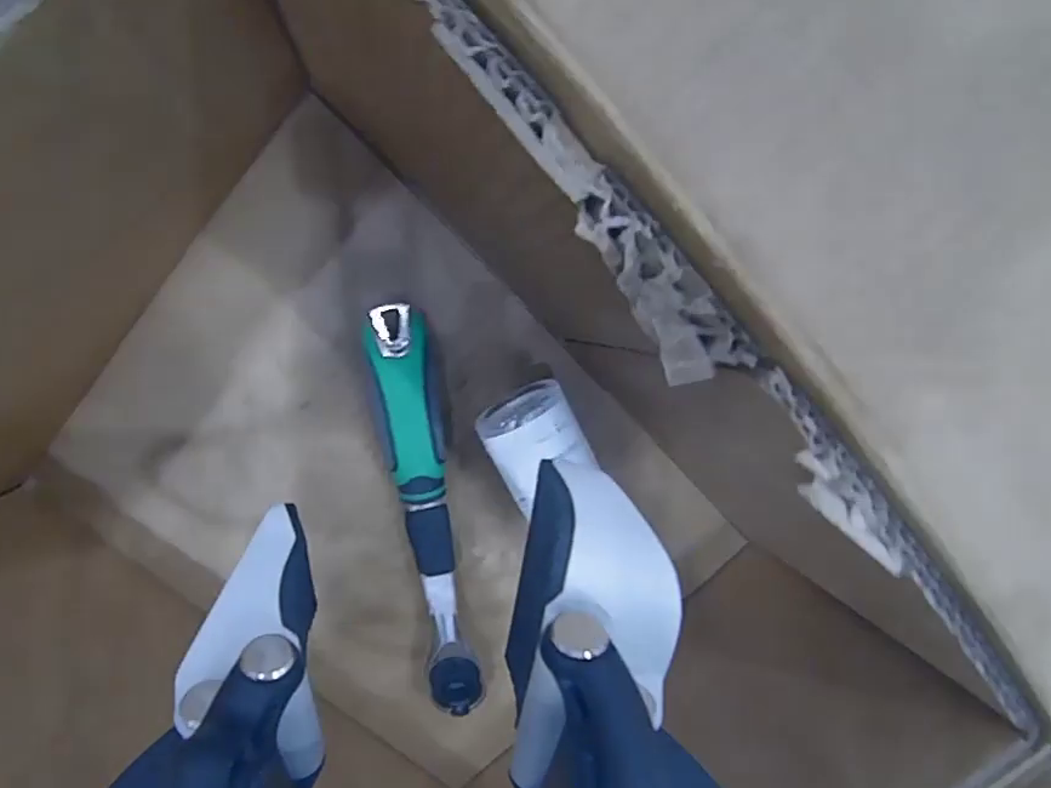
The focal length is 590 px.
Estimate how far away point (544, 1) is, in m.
0.095
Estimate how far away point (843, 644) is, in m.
0.224
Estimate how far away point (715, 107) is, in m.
0.099
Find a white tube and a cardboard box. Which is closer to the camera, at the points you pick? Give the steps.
White tube: pixel (525, 426), depth: about 22.4 cm
Cardboard box: pixel (774, 146), depth: about 10.1 cm
Comparison: 10.1 < 22.4
Closer to the camera: cardboard box
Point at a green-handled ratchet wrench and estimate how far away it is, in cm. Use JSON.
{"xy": [409, 412], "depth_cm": 25.0}
